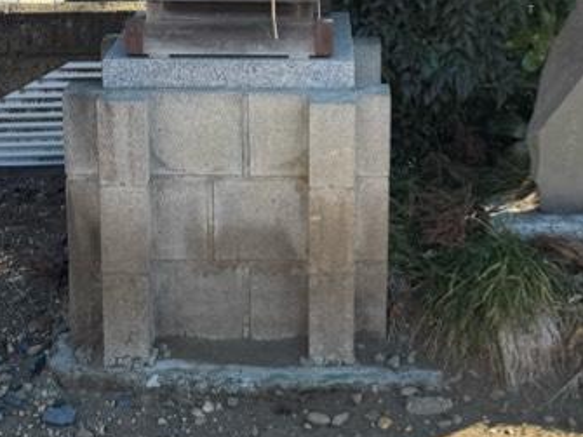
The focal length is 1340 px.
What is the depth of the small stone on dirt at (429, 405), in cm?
517.6
